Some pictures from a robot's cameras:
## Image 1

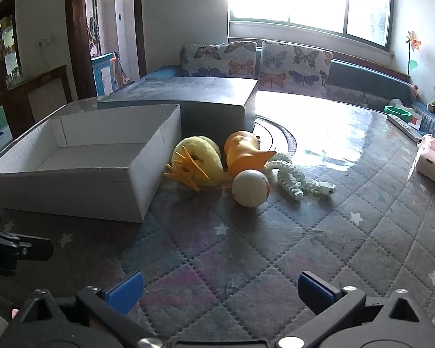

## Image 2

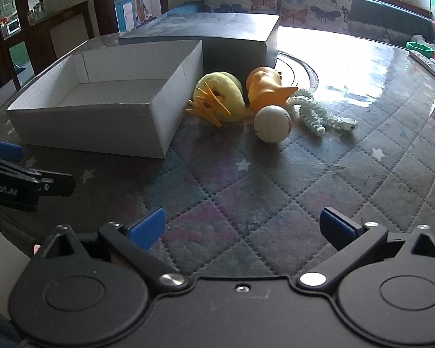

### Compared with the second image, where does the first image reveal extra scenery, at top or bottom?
top

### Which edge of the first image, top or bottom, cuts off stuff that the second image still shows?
bottom

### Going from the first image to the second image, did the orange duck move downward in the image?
no

